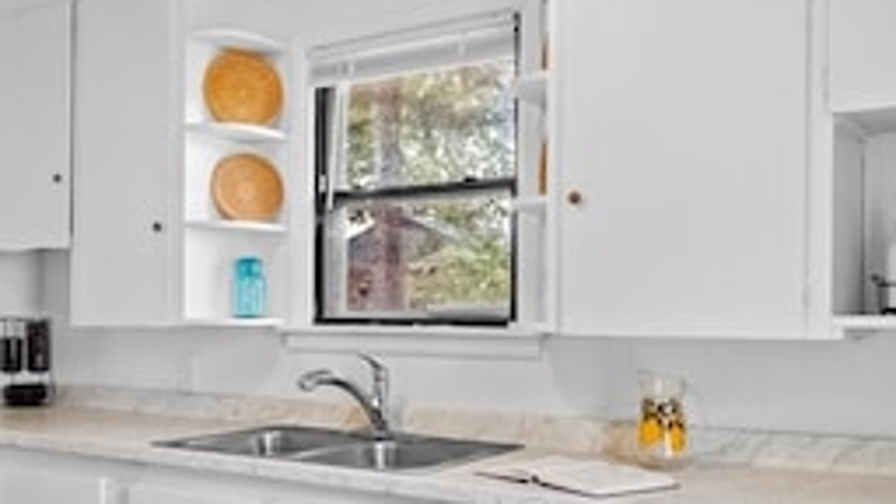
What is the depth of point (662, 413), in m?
2.516
